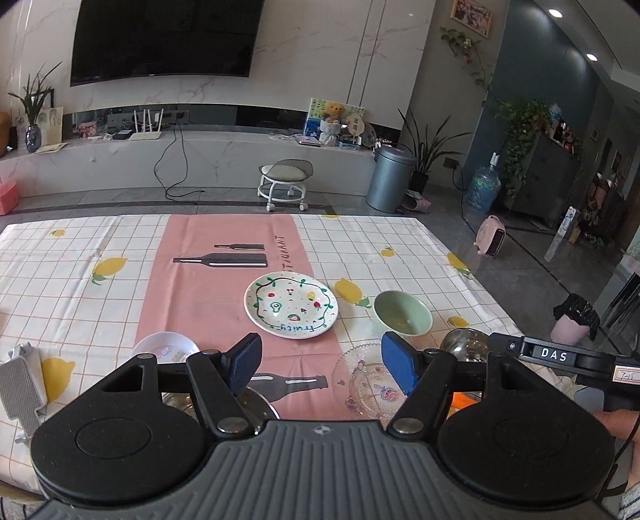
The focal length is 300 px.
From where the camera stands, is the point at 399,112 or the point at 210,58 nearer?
the point at 210,58

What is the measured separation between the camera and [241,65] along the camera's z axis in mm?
1453

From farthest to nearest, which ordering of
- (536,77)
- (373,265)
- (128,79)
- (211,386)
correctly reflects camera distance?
1. (536,77)
2. (128,79)
3. (373,265)
4. (211,386)

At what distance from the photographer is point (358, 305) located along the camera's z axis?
20.27 inches

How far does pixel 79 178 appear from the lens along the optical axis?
4.487 ft

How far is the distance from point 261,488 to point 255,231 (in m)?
0.624

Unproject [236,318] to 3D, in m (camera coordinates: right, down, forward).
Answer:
(-0.127, 0.078, 0.432)

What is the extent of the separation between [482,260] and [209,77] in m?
2.083

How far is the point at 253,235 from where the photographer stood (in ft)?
2.042

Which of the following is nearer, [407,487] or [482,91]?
[407,487]

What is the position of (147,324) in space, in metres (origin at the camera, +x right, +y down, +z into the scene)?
(-0.255, 0.084, 0.379)

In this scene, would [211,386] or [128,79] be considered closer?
[211,386]

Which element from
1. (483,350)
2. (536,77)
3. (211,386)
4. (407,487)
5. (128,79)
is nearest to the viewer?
(407,487)

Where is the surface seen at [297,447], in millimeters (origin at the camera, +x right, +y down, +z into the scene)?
(-5, 37, 53)

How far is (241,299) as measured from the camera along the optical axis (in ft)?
1.530

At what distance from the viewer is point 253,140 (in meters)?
1.671

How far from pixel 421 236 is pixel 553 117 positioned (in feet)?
9.455

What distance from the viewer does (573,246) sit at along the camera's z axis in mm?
2677

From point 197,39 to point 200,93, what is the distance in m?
0.383

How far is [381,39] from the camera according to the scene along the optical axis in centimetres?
161.0

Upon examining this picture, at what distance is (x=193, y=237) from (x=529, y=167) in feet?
9.687

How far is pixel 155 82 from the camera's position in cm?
140.8

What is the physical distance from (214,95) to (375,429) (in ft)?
6.678
